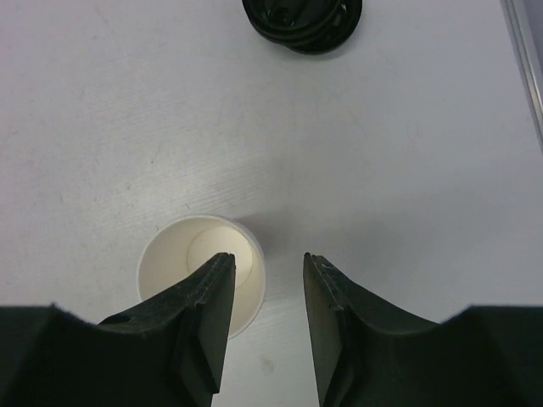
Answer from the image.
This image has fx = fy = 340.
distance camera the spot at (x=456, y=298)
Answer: The camera sees the spot at (x=456, y=298) at a depth of 34.1 centimeters.
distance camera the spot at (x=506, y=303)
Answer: The camera sees the spot at (x=506, y=303) at a depth of 34.1 centimeters.
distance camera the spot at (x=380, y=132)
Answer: The camera sees the spot at (x=380, y=132) at a depth of 34.1 centimeters.
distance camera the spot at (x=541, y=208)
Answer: The camera sees the spot at (x=541, y=208) at a depth of 34.0 centimeters.
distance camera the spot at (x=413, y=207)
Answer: The camera sees the spot at (x=413, y=207) at a depth of 34.0 centimeters.
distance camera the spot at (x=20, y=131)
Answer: The camera sees the spot at (x=20, y=131) at a depth of 34.3 centimeters.
